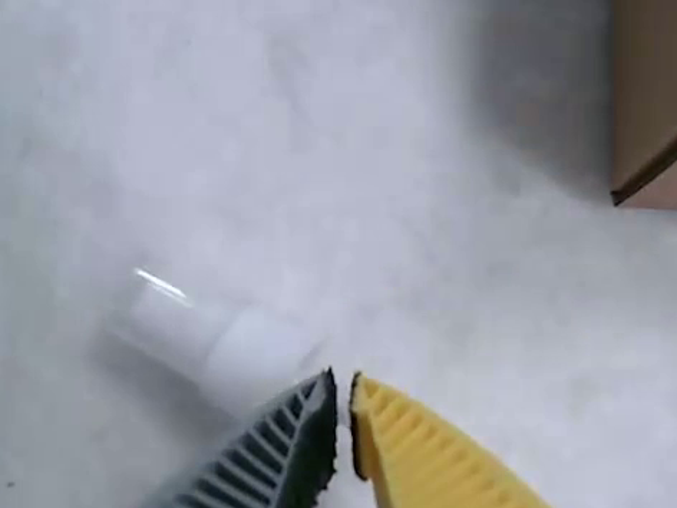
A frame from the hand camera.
3D dist the spot at (x=633, y=329) to the spot at (x=640, y=139)	4 cm
closest between the spot at (x=640, y=139) and the spot at (x=389, y=147)	the spot at (x=640, y=139)
the spot at (x=451, y=182) depth from viewpoint	15 cm
Euclidean distance the spot at (x=666, y=302) to the spot at (x=451, y=182)	6 cm
the spot at (x=633, y=329) distance from lens	14 cm
viewer distance to the spot at (x=581, y=436)	14 cm
